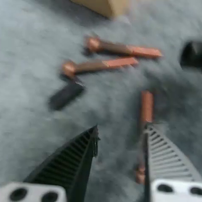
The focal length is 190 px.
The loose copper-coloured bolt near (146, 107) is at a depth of 157 millimetres.
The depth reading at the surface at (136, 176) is 145 millimetres.
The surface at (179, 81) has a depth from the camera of 159 millimetres.
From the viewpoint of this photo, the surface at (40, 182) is 81 millimetres away.
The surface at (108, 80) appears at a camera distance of 184 millimetres.
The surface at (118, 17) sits 194 millimetres from the camera.
